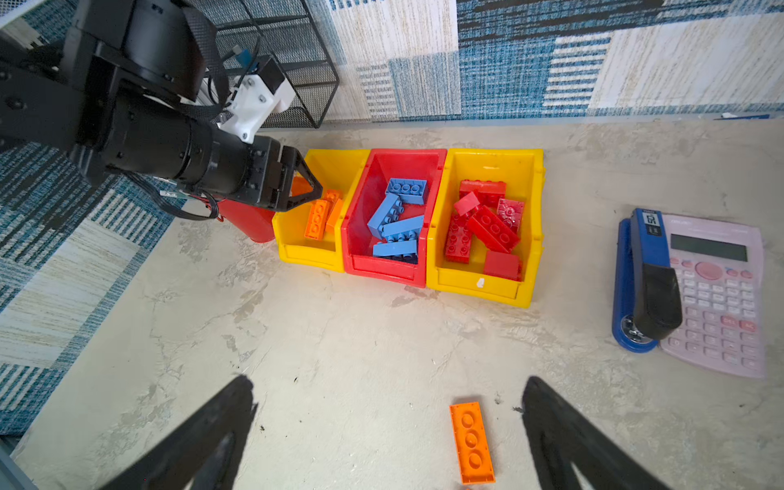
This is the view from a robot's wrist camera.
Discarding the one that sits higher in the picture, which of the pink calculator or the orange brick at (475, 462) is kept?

the orange brick

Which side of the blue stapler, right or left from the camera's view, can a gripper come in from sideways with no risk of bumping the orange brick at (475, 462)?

right

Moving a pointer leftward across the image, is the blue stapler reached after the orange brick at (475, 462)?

no

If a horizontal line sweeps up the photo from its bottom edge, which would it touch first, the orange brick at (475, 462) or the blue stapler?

the orange brick

